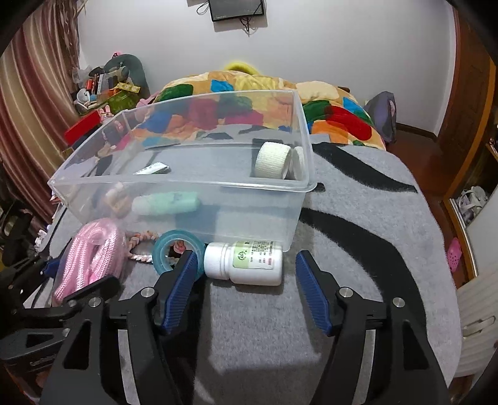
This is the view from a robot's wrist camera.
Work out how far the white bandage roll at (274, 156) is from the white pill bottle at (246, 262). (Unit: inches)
My estimate is 3.7 inches.
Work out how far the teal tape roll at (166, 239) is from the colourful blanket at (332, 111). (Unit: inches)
My estimate is 24.4 inches.
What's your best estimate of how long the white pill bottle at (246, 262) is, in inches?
1.9 inches, roughly.
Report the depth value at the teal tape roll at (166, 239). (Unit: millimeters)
The teal tape roll at (166, 239) sits about 127 millimeters away.
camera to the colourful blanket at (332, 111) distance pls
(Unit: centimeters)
The colourful blanket at (332, 111) sits about 52.3 centimeters away.
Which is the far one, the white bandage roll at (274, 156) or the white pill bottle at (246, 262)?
The white bandage roll, I'd say.
